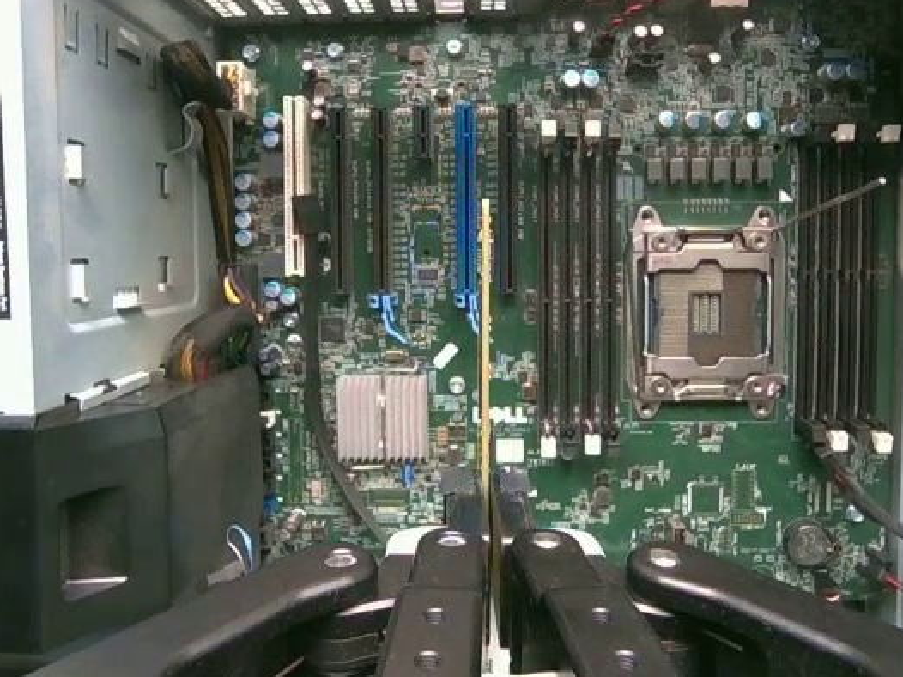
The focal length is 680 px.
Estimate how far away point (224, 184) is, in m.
0.324
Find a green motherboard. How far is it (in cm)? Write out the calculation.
Location: (704, 121)
Endpoints: (268, 291), (891, 283)
Size in the image = sqrt((891 - 268)**2 + (291 - 283)**2) = 623 px
True size ~ 30.3 cm
Distance = focal length * true size / size in the image = 680 * 30.3 / 623 = 33.1 cm
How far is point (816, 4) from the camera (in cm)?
32.1
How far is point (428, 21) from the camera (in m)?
0.329
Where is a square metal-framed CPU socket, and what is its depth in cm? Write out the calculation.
Location: (708, 311)
Endpoints: (707, 227), (707, 401)
Size in the image = 401 - 227 = 174 px
True size ~ 8.4 cm
Distance = focal length * true size / size in the image = 680 * 8.4 / 174 = 32.8 cm
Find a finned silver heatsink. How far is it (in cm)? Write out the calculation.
Location: (380, 406)
Endpoints: (337, 419), (428, 419)
Size in the image = 428 - 337 = 91 px
True size ~ 4.4 cm
Distance = focal length * true size / size in the image = 680 * 4.4 / 91 = 32.9 cm
